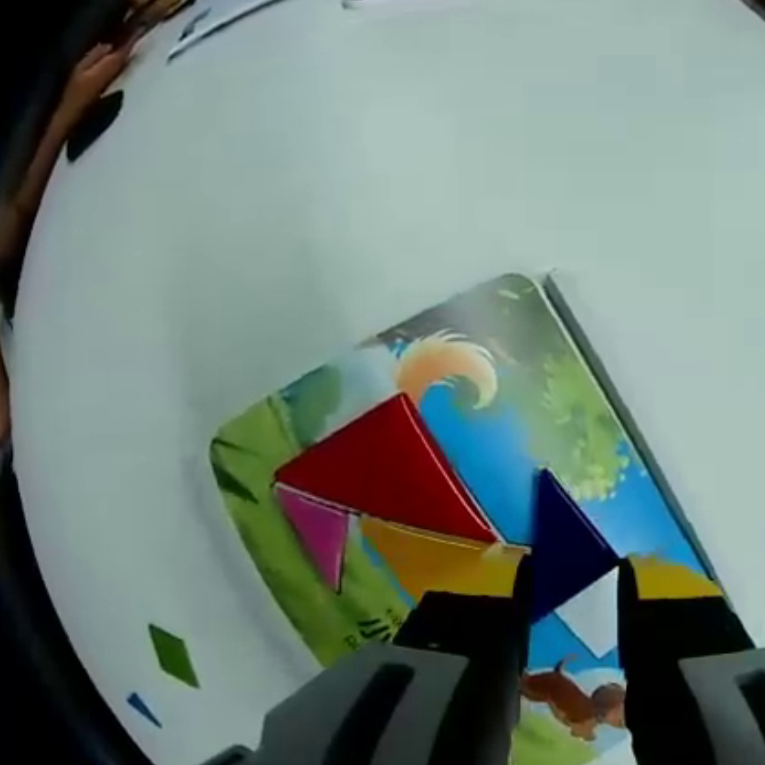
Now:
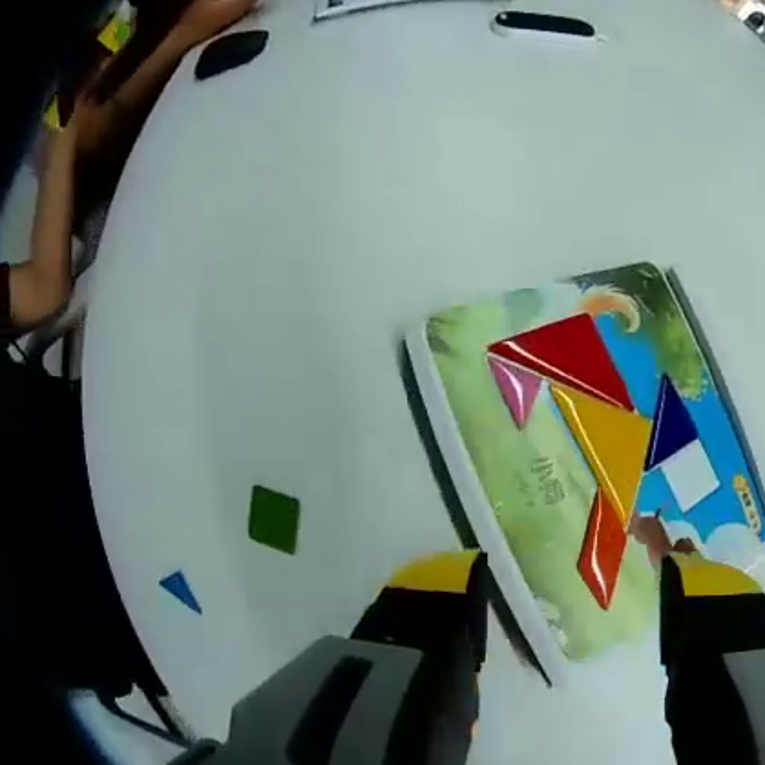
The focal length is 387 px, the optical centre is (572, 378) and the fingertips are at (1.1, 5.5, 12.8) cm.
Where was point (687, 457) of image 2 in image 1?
[598, 594]
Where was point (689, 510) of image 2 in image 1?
[607, 654]
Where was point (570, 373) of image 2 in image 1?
[382, 501]
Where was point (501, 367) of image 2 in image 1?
[295, 503]
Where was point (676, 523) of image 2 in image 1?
[589, 672]
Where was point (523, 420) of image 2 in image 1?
[335, 574]
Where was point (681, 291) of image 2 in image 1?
[570, 312]
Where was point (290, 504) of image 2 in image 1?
[178, 644]
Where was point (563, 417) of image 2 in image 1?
[387, 563]
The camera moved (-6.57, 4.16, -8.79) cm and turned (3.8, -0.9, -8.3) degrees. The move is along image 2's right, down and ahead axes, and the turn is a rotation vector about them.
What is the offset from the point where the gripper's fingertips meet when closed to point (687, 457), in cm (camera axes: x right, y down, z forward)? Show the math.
Match in image 1: (598, 594)
Lens distortion: significant, but it mostly cancels in the depth
Without the rotation = (598, 594) rotated by (-3.8, 0.9, 8.3) degrees = (571, 631)
Disparity in y = 631 - 457 = 174 px
Pixels from centre = 631 - 378 = 253 px
Depth = (focal length × move down - pixels from centre × move ahead) / disparity = (387 × 4.16 - 253 × (-8.79)) / 174 = (1609.92 - (-2223.87)) / 174 = 3833.79 / 174 = 22.0 cm
Right of the camera ≈ 6.8 cm
Down from the camera ≈ 4.7 cm
Offset = (right, down, depth) - fingertips = (6.8, 4.7, 22.0) - (1.1, 5.5, 12.8) = (5.7, -0.8, 9.2) cm
Between the fingers? no
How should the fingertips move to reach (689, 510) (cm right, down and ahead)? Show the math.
Match in image 1: (607, 654)
Lens distortion: too large to triangulate
Depth ≈ 20.3 cm
Right of the camera ≈ 6.6 cm
Down from the camera ≈ 7.5 cm
Offset = (right, down, depth) - fingertips = (6.6, 7.5, 20.3) - (1.1, 5.5, 12.8) = (5.5, 2.0, 7.5) cm
Between the fingers? no
